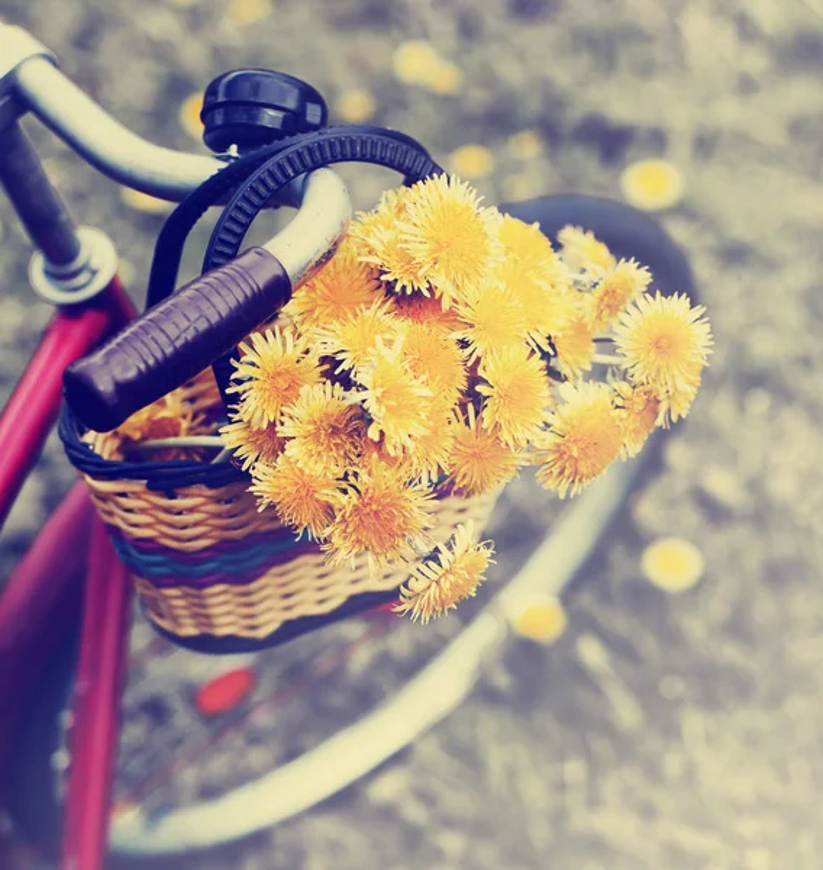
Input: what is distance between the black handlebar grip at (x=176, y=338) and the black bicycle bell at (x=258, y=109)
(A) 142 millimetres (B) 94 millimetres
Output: A
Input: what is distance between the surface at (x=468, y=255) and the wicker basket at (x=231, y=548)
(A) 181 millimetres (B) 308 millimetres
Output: A
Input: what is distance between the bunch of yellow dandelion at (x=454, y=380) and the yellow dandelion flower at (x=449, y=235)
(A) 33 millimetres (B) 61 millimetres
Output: B
